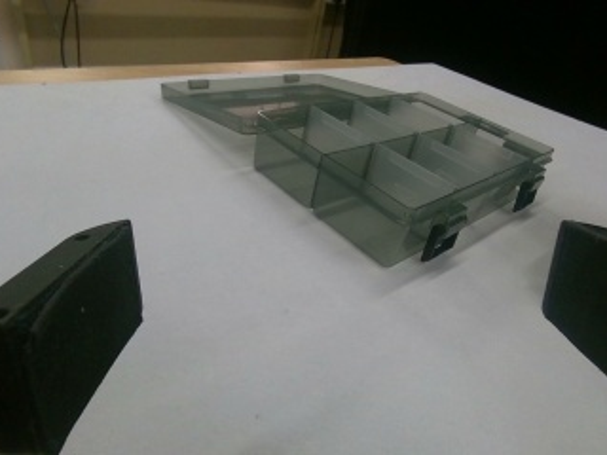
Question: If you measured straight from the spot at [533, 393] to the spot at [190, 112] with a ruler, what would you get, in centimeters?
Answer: 31.6

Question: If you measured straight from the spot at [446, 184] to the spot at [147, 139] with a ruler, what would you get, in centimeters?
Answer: 21.1

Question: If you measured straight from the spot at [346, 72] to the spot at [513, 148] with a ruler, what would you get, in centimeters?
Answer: 29.1

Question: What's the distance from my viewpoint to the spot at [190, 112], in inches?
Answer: 14.0

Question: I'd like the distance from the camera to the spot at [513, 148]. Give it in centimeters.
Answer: 33.8

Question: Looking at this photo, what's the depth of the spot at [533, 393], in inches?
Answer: 7.0

